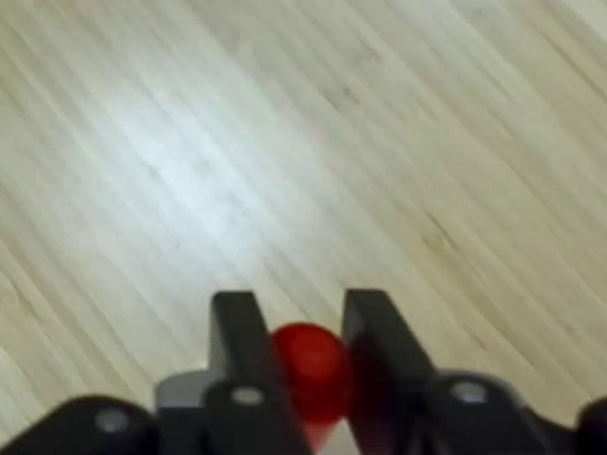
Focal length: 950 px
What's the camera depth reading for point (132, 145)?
33 centimeters
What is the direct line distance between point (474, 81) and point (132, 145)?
12 centimeters
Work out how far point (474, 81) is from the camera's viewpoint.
34 centimeters
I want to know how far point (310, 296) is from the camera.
33 centimeters
